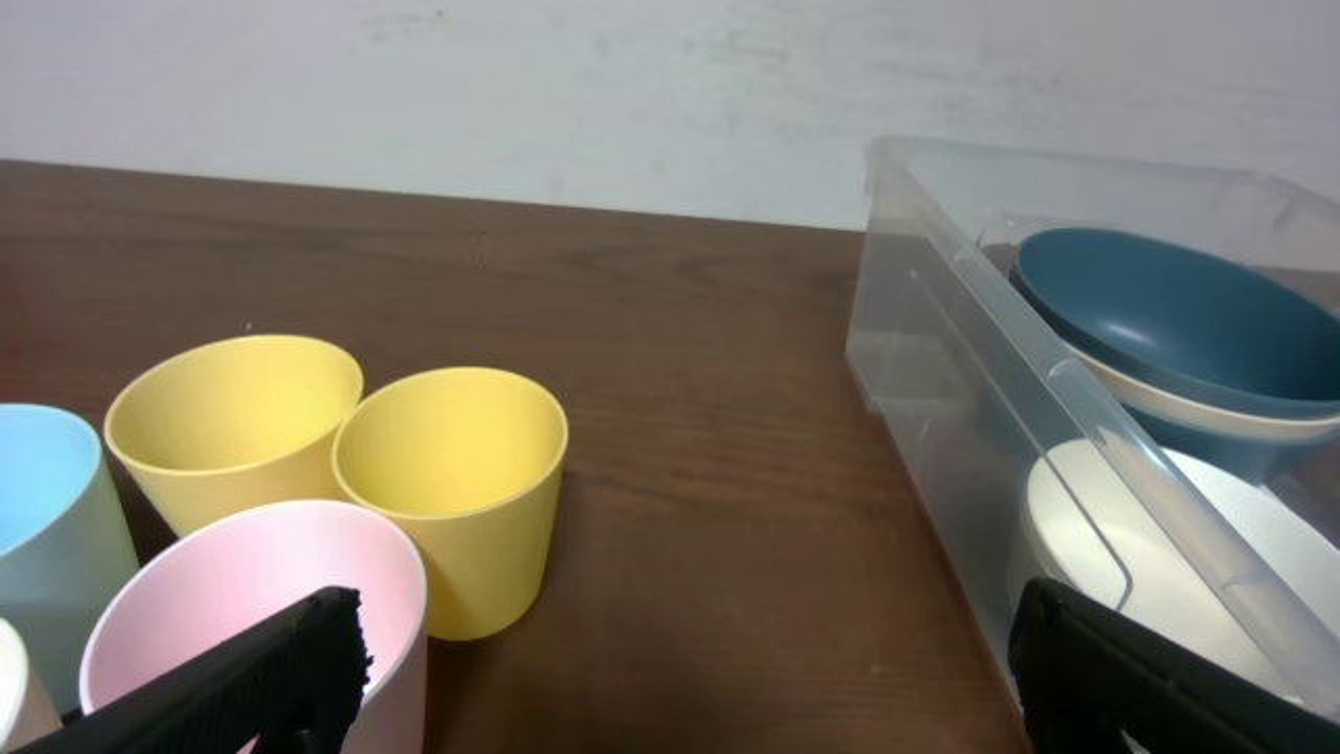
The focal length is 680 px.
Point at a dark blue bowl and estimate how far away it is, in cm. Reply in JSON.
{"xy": [1165, 311], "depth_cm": 40.6}
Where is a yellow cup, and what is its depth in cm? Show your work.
Location: (453, 440)
Edges: (410, 377), (537, 589)
Size in pixels = sqrt((537 - 410)^2 + (589 - 377)^2) = 247 px
Actual size ≈ 9.5 cm
Depth = focal length * actual size / size in pixels = 680 * 9.5 / 247 = 26.2 cm
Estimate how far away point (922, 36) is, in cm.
52.9
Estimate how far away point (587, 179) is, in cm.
58.8
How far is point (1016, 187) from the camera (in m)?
0.41
